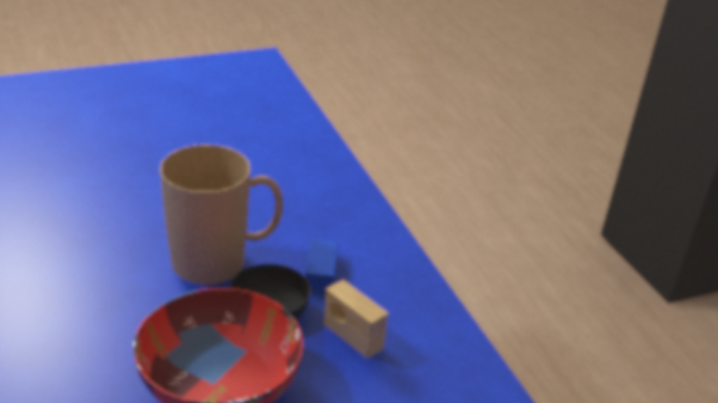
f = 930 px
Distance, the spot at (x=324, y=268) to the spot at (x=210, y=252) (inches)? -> ~5.2 in.
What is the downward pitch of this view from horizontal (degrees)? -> ~34 degrees.
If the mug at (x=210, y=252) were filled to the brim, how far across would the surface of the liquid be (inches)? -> ~3.7 in.
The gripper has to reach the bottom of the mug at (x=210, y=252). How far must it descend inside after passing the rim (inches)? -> ~5.0 in.
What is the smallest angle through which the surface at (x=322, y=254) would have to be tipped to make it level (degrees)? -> ~0 degrees.
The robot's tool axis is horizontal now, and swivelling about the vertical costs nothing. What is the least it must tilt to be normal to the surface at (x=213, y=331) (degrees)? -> ~46 degrees.
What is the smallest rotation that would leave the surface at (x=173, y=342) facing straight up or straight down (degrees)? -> ~47 degrees.
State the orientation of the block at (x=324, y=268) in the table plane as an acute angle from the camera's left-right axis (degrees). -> ~87 degrees.
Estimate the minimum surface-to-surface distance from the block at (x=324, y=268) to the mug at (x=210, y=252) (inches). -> ~1.7 in.
